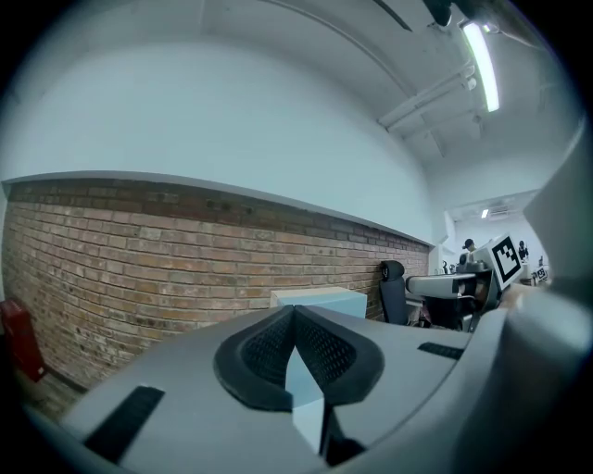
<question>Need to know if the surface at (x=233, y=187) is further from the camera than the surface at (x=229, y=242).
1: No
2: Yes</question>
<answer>1</answer>
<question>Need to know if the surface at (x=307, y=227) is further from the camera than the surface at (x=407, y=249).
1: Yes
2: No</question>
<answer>2</answer>
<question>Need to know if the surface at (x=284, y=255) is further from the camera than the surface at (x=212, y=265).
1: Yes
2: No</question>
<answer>1</answer>
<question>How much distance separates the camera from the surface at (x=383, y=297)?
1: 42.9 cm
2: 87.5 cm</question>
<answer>2</answer>
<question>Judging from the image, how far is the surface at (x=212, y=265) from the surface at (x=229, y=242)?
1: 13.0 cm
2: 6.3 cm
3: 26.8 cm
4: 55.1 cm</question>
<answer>1</answer>
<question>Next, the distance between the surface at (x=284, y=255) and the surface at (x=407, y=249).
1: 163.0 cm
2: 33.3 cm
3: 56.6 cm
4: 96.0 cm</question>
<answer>1</answer>
